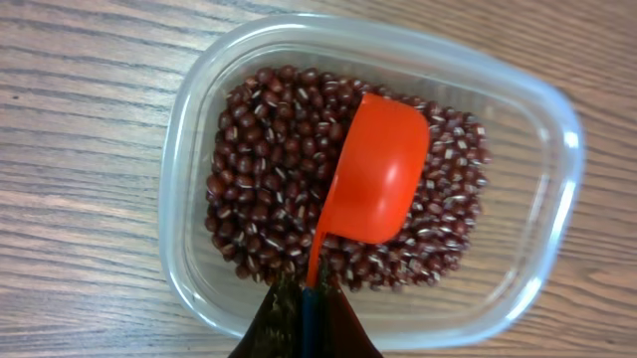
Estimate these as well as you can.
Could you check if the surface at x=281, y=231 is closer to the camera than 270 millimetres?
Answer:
yes
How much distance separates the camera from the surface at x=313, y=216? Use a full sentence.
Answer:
As far as I can tell, the surface at x=313, y=216 is 132 millimetres from the camera.
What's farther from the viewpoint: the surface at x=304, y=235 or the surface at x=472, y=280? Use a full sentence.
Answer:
Of the surface at x=304, y=235 and the surface at x=472, y=280, the more remote from the camera is the surface at x=472, y=280.
